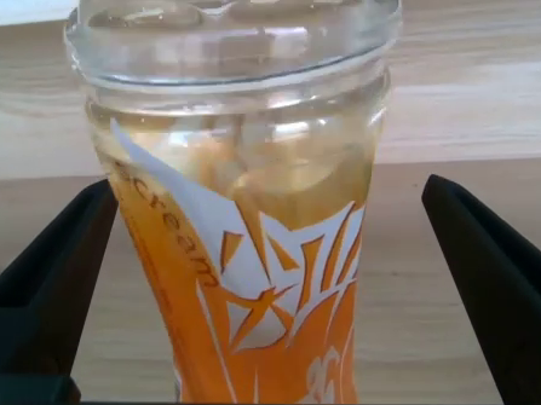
camera depth of the spot at (422, 386):
19.9 centimeters
the spot at (481, 142) observed depth:
40.3 centimeters
Distance (the spot at (133, 335), the spot at (401, 248)):
19.2 centimeters
the spot at (401, 248) depth estimate:
29.3 centimeters
